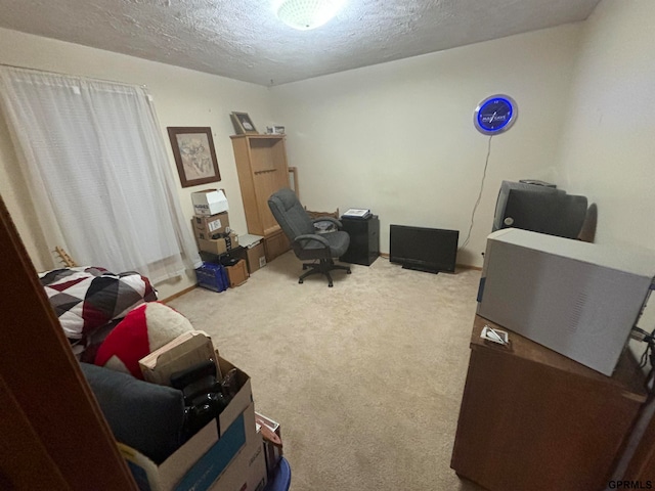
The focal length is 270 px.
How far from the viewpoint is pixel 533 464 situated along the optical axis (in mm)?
1004

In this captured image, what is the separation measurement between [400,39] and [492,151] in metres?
1.42

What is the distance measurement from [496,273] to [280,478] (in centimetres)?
110

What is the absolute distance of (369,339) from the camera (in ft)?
6.97

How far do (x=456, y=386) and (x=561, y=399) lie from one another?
88cm

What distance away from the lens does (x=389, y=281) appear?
2.99 metres

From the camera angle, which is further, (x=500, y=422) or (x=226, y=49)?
(x=226, y=49)

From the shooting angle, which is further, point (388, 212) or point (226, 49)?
point (388, 212)

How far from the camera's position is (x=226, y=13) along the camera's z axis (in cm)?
173

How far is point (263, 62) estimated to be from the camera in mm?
2725

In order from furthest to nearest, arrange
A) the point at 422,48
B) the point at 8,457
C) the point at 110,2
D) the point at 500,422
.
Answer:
the point at 422,48 > the point at 110,2 > the point at 500,422 > the point at 8,457

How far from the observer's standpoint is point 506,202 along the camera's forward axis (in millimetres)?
1809

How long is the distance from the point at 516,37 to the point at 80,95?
12.1 ft

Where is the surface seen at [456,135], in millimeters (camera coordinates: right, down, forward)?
(1392, -1183, 2850)

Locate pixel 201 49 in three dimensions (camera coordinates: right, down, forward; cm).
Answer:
(-110, -170, 230)

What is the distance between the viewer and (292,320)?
240 cm

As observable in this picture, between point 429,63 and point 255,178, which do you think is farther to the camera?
point 255,178

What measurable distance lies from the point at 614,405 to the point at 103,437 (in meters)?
1.32

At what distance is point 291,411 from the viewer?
1.57m

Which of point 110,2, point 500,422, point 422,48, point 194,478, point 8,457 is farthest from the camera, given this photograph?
point 422,48

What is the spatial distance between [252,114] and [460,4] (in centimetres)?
260

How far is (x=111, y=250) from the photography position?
229 cm

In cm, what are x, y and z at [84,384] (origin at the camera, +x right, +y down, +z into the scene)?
(-38, 22, 42)
